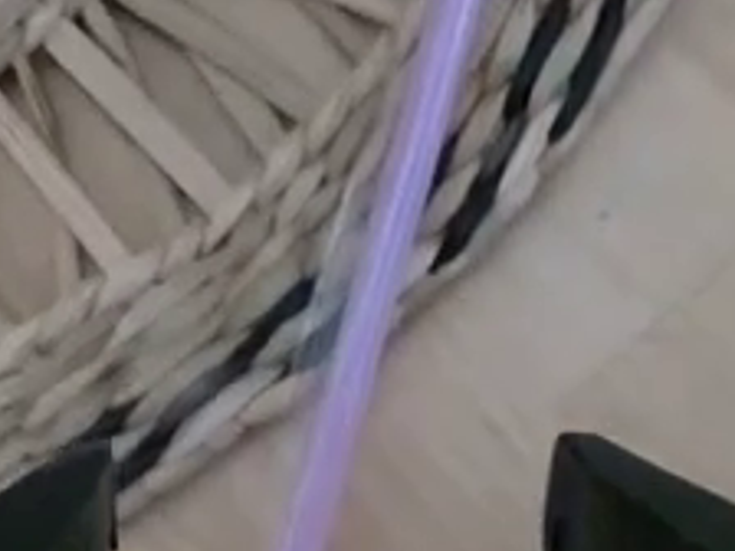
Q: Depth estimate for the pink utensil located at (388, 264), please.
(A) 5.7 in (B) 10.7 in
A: A
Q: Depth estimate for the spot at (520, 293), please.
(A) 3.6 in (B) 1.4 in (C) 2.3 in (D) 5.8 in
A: D
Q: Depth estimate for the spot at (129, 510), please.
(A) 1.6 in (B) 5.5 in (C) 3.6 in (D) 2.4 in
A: B
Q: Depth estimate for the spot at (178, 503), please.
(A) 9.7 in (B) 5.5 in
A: B
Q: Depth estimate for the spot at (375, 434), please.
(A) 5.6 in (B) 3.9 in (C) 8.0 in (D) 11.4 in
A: A
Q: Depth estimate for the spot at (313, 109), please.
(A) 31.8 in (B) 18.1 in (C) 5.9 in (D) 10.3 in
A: C
